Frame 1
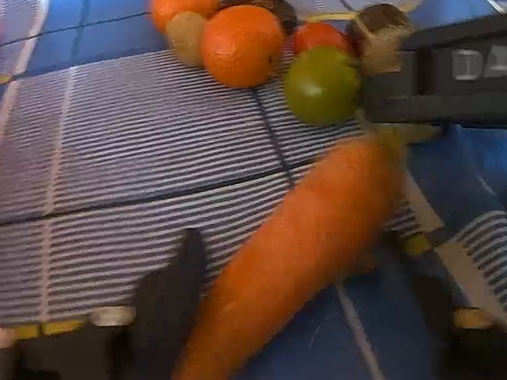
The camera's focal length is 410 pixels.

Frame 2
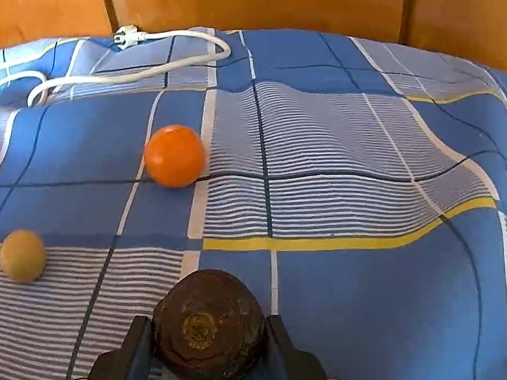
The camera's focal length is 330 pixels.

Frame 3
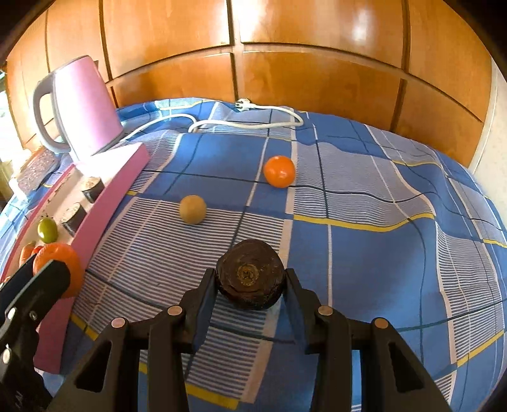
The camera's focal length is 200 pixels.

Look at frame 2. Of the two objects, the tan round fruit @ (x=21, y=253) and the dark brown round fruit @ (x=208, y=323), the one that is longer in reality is the dark brown round fruit.
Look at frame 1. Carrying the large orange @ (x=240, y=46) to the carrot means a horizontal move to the right in the frame.
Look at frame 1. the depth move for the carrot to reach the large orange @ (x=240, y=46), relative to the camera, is farther
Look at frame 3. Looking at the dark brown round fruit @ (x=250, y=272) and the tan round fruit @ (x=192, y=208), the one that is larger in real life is the dark brown round fruit.
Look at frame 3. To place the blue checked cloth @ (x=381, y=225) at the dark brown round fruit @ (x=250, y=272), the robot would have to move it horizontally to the left in the image.
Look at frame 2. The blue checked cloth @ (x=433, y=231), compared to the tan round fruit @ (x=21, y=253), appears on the right side in the image.
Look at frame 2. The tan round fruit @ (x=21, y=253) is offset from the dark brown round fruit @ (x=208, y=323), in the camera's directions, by 0.09 m to the left, 0.02 m up and 0.04 m forward.
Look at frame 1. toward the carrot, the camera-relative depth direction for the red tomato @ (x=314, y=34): closer
